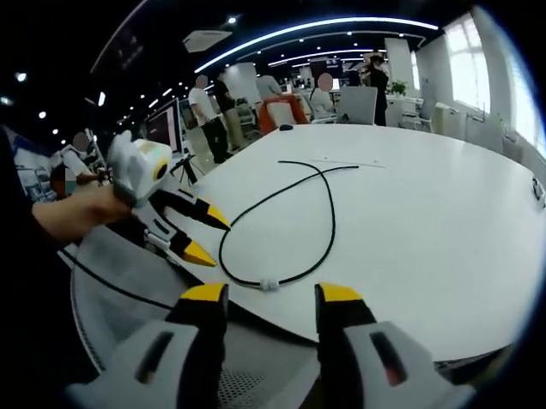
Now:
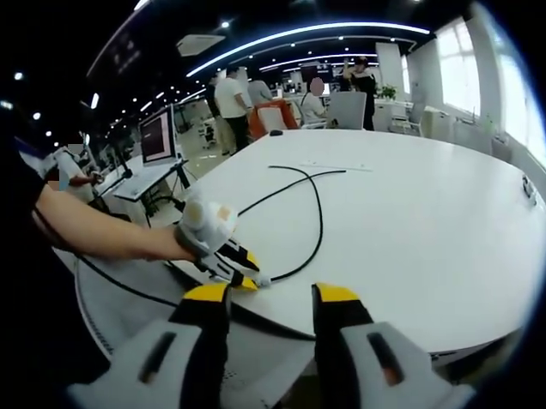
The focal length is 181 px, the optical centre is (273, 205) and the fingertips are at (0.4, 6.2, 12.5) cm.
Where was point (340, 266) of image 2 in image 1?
[353, 267]
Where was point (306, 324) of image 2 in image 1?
[313, 330]
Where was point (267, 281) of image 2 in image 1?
[275, 284]
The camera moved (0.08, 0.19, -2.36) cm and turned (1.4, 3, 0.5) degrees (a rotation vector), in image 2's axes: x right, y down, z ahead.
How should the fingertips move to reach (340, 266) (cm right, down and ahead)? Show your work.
Match in image 1: (353, 267)
Lens distortion: too large to triangulate
Depth ≈ 32.5 cm
Right of the camera ≈ 13.0 cm
Down from the camera ≈ 11.9 cm
Offset = (right, down, depth) − fingertips = (13.0, 11.9, 32.5) − (0.4, 6.2, 12.5) = (12.6, 5.7, 20.0) cm
Is that point where the fingertips would close? no
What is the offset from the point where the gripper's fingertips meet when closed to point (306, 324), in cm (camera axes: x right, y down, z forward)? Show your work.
Match in image 1: (313, 330)
Lens distortion: too large to triangulate
Depth ≈ 24.8 cm
Right of the camera ≈ 5.3 cm
Down from the camera ≈ 19.6 cm
Offset = (right, down, depth) − fingertips = (5.3, 19.6, 24.8) − (0.4, 6.2, 12.5) = (4.9, 13.4, 12.3) cm
Is that point where the fingertips would close? no
